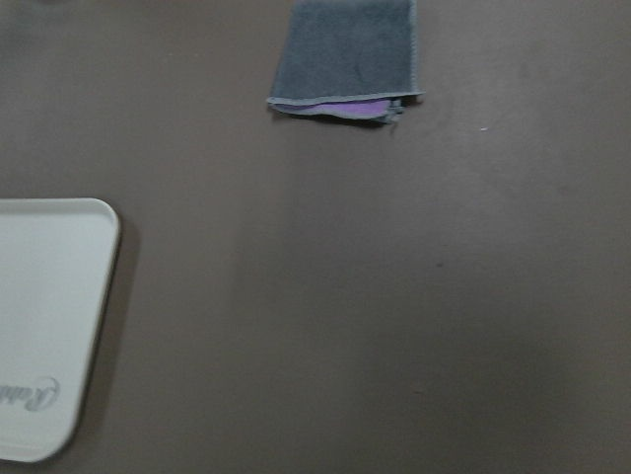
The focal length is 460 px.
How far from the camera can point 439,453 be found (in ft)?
1.017

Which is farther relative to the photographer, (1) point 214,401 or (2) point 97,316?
(2) point 97,316

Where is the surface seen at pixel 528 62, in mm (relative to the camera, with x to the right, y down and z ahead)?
(182, -148, 389)

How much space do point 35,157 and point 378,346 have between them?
387 millimetres

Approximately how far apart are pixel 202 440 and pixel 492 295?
0.242m

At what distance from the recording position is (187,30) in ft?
1.563

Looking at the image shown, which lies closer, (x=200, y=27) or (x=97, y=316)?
(x=97, y=316)

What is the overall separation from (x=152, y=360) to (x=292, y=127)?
233 mm

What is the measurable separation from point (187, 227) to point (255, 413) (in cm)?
16.7

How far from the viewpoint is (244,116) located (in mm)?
429

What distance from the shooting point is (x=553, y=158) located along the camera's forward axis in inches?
14.13

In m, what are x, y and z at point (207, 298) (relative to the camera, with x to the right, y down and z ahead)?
(-0.090, 0.052, 0.378)

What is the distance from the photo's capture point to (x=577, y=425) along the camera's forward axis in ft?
0.986

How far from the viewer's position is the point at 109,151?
446 millimetres

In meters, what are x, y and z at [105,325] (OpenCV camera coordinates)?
(-0.180, 0.076, 0.387)

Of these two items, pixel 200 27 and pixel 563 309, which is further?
pixel 200 27

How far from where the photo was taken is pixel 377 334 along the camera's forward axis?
1.124 ft

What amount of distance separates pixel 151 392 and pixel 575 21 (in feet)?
1.549

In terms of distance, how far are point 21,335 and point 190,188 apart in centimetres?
19.5

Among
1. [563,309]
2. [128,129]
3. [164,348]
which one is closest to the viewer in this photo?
[563,309]

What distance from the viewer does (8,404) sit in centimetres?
38.0

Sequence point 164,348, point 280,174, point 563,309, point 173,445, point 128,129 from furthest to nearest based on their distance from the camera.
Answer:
point 128,129, point 280,174, point 164,348, point 173,445, point 563,309

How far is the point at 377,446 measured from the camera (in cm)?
31.8
